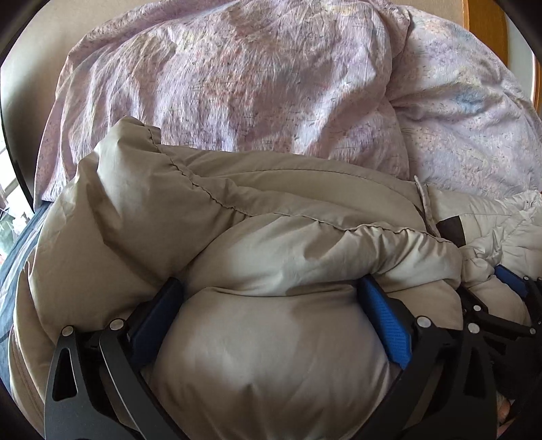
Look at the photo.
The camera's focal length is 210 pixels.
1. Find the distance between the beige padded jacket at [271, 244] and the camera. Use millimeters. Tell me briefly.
In camera coordinates, the beige padded jacket at [271, 244] has a depth of 94mm.
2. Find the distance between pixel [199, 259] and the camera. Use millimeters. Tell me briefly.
In camera coordinates, pixel [199, 259] has a depth of 103mm.
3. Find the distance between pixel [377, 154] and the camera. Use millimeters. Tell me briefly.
In camera coordinates, pixel [377, 154] has a depth of 175mm.
